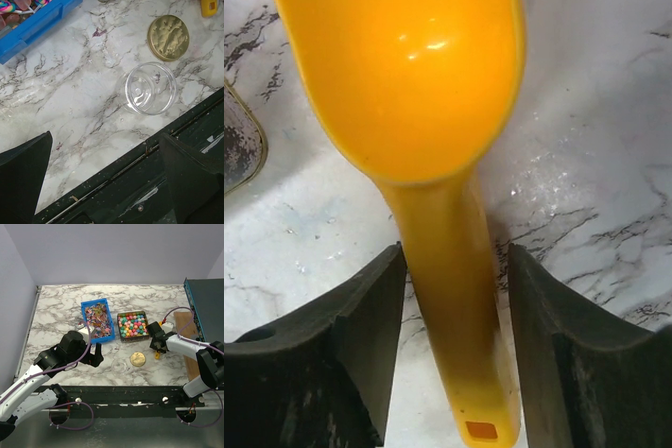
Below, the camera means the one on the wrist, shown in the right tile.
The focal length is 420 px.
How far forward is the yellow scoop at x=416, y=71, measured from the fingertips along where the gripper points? Measured along the approach axis, the fingertips are short of the yellow scoop at x=416, y=71 by 0.3 inches.
